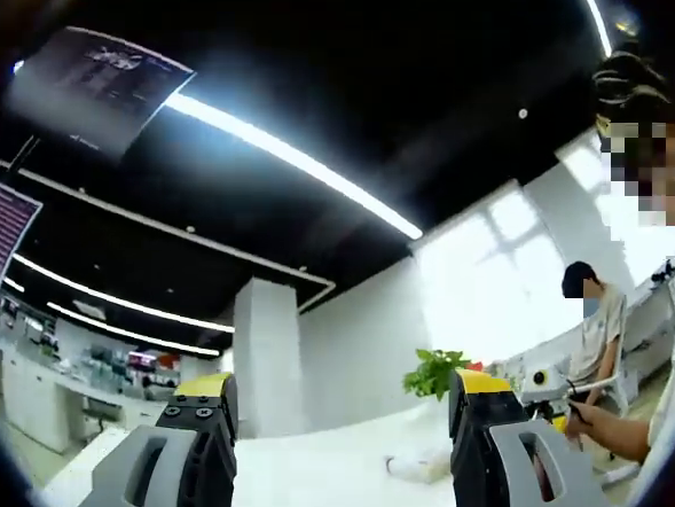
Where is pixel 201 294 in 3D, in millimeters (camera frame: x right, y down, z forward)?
(-2318, 668, 3630)

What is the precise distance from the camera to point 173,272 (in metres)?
3.072

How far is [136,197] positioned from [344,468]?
2923 mm

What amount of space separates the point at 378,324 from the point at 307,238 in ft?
4.739

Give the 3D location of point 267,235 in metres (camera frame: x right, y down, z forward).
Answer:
(-0.834, -0.216, 2.823)

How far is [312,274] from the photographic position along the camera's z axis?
3532 millimetres

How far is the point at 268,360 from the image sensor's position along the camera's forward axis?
113.32 inches

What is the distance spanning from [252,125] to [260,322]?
250.0 centimetres

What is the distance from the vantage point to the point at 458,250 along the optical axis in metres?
2.661

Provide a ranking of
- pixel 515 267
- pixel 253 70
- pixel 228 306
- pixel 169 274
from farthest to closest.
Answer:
1. pixel 228 306
2. pixel 169 274
3. pixel 515 267
4. pixel 253 70

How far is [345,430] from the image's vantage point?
104.9 centimetres

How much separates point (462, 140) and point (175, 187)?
2920mm

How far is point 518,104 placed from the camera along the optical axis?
1599 millimetres

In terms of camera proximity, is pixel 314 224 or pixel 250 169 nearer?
pixel 250 169

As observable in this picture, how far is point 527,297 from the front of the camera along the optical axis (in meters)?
1.866

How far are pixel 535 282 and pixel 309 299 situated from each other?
135.90 inches

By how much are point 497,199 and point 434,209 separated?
2.760ft

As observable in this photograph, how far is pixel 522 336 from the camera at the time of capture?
1768 mm

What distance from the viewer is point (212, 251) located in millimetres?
2916

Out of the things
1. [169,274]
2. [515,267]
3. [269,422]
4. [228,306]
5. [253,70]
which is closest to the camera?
[253,70]

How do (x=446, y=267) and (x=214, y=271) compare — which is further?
(x=214, y=271)

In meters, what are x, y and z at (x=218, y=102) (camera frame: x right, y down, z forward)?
(-0.920, -1.181, 1.457)

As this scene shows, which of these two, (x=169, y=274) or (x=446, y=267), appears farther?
(x=169, y=274)
